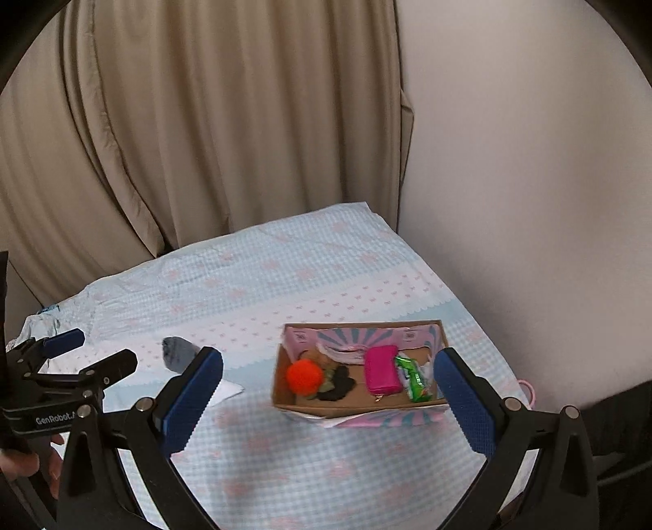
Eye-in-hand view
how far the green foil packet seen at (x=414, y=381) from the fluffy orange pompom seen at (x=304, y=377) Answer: 20.7 cm
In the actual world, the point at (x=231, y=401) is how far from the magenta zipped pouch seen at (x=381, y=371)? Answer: 33.0 cm
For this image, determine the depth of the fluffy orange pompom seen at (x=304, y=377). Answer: 44.1 cm
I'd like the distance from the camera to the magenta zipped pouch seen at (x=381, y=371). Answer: 45.6 cm
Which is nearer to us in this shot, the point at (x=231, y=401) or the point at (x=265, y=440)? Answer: the point at (x=265, y=440)
